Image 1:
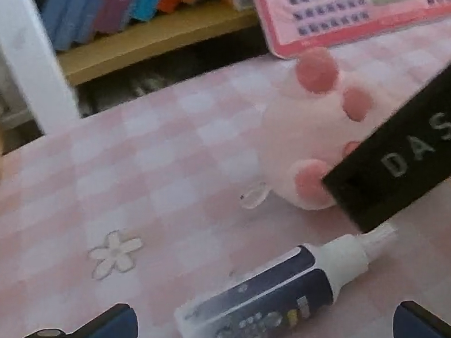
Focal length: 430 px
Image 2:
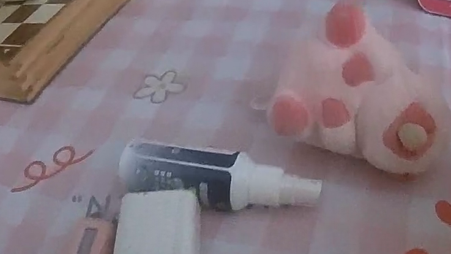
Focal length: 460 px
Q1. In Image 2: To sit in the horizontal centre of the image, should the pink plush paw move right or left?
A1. Left.

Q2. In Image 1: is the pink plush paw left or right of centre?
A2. Right.

